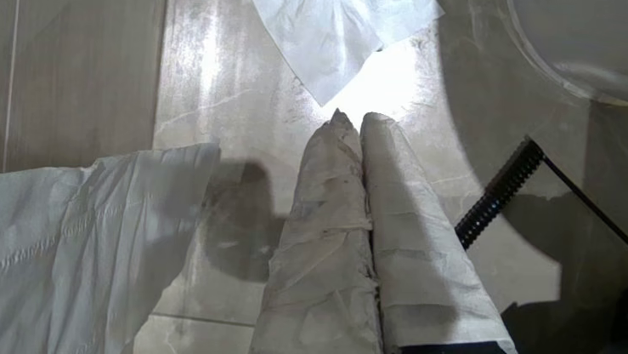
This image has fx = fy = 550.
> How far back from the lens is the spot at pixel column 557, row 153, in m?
0.612 metres
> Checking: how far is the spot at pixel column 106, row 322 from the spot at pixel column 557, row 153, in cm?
52.5 centimetres
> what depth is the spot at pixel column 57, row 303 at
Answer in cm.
19.1 centimetres
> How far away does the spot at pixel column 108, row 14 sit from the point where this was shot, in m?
0.447 metres
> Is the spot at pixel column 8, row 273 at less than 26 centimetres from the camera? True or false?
true
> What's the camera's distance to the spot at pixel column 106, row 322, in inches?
9.6 inches
